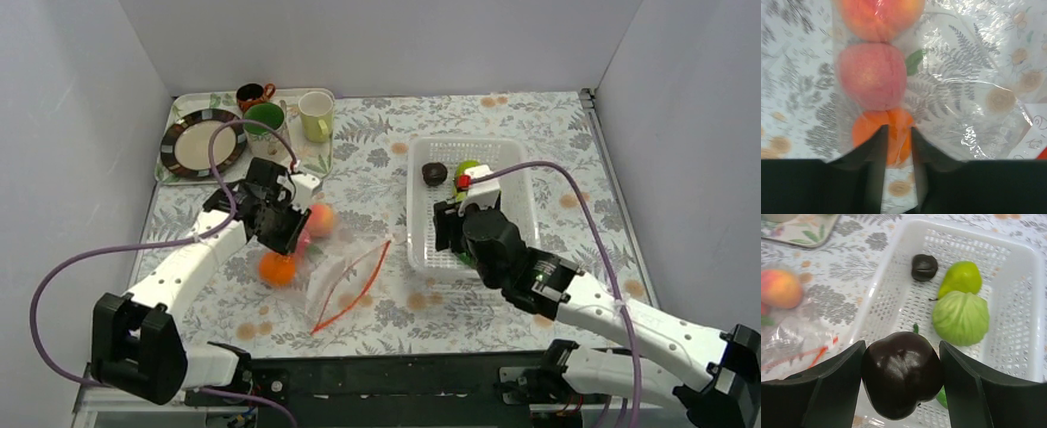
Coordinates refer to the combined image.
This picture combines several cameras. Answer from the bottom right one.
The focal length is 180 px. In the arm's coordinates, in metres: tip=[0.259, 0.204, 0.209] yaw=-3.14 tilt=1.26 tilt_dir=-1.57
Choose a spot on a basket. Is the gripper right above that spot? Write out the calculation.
Basket: pixel (895, 299)
Spot straight below the gripper: (902, 345)
Offset right in the picture ≈ -0.016 m
Offset up in the picture ≈ 0.137 m
Picture right, in the arm's axes = (cos(yaw), sin(yaw)) = (cos(-3.14), sin(-3.14)) = (-1.000, -0.002)
Picture up, in the arm's axes = (-sin(yaw), cos(yaw)) = (0.002, -1.000)
Move = offset right × picture right + offset up × picture up = -0.016 × (-1.000, -0.002) + 0.137 × (0.002, -1.000) = (0.016, -0.137) m
Goal = tip + move = (0.259, 0.204) + (0.016, -0.137) = (0.275, 0.067) m
Length of the move = √(0.016² + (-0.137)²) = 0.138 m
Lined up (within 0.02 m)? 0.138 ≥ 0.02, so no
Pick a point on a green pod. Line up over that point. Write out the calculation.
Green pod: pixel (942, 397)
Spot straight below the gripper: (902, 345)
Offset right in the picture ≈ 0.066 m
Offset up in the picture ≈ -0.045 m
Picture right, in the arm's axes = (cos(yaw), sin(yaw)) = (cos(-3.14), sin(-3.14)) = (-1.000, -0.002)
Picture up, in the arm's axes = (-sin(yaw), cos(yaw)) = (0.002, -1.000)
Move = offset right × picture right + offset up × picture up = 0.066 × (-1.000, -0.002) + (-0.045) × (0.002, -1.000) = (-0.066, 0.045) m
Goal = tip + move = (0.259, 0.204) + (-0.066, 0.045) = (0.193, 0.249) m
Length of the move = √((-0.066)² + 0.045²) = 0.080 m
Lined up to begin with (within 0.02 m)? 0.080 ≥ 0.02, so no
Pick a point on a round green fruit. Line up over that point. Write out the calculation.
Round green fruit: pixel (961, 317)
Spot straight below the gripper: (902, 345)
Offset right in the picture ≈ 0.091 m
Offset up in the picture ≈ 0.074 m
Picture right, in the arm's axes = (cos(yaw), sin(yaw)) = (cos(-3.14), sin(-3.14)) = (-1.000, -0.002)
Picture up, in the arm's axes = (-sin(yaw), cos(yaw)) = (0.002, -1.000)
Move = offset right × picture right + offset up × picture up = 0.091 × (-1.000, -0.002) + 0.074 × (0.002, -1.000) = (-0.091, -0.074) m
Goal = tip + move = (0.259, 0.204) + (-0.091, -0.074) = (0.168, 0.130) m
Length of the move = √((-0.091)² + (-0.074)²) = 0.117 m
Lined up to begin with (within 0.02 m)? 0.117 ≥ 0.02, so no
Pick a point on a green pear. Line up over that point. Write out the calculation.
Green pear: pixel (962, 278)
Spot straight below the gripper: (902, 345)
Offset right in the picture ≈ 0.110 m
Offset up in the picture ≈ 0.161 m
Picture right, in the arm's axes = (cos(yaw), sin(yaw)) = (cos(-3.14), sin(-3.14)) = (-1.000, -0.002)
Picture up, in the arm's axes = (-sin(yaw), cos(yaw)) = (0.002, -1.000)
Move = offset right × picture right + offset up × picture up = 0.110 × (-1.000, -0.002) + 0.161 × (0.002, -1.000) = (-0.110, -0.161) m
Goal = tip + move = (0.259, 0.204) + (-0.110, -0.161) = (0.149, 0.043) m
Length of the move = √((-0.110)² + (-0.161)²) = 0.195 m
Lined up to begin with (within 0.02 m)? 0.195 ≥ 0.02, so no
